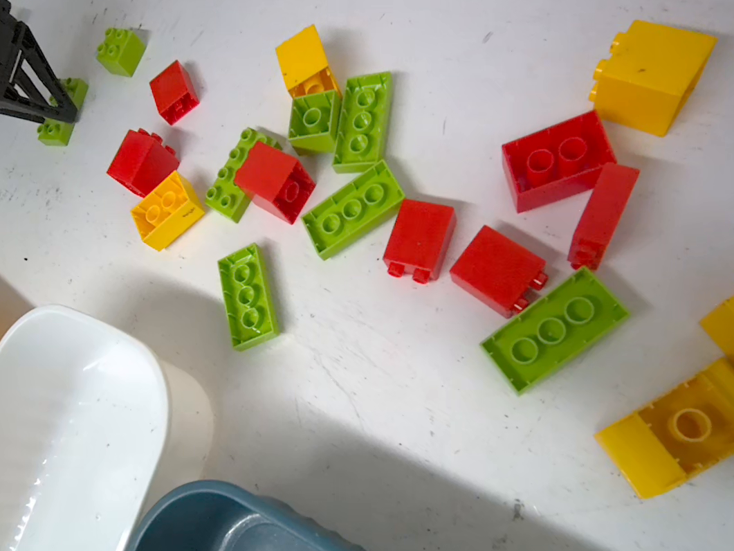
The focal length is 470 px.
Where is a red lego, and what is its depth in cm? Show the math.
Pixel: (495, 268)
Edge pixels: (466, 248), (528, 291)
Span in the image = sqrt((528 - 466)**2 + (291 - 248)**2) = 75 px
Actual span ~ 3.9 cm
Depth = focal length * actual span / span in the image = 470 * 3.9 / 75 = 24.4 cm
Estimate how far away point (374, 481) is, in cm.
26.5
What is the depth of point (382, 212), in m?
0.287
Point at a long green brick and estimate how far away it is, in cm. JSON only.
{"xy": [569, 318], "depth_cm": 23.4}
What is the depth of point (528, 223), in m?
0.265
